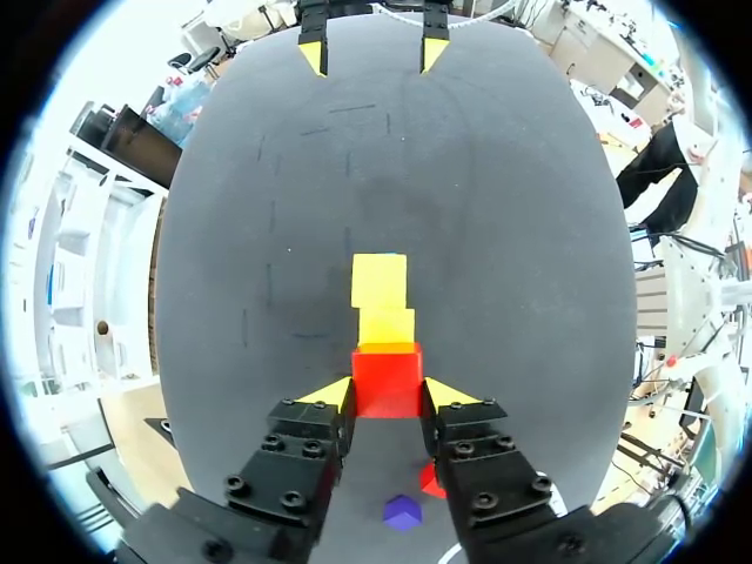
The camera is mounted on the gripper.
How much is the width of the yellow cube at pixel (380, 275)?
Probably around 2.9 cm.
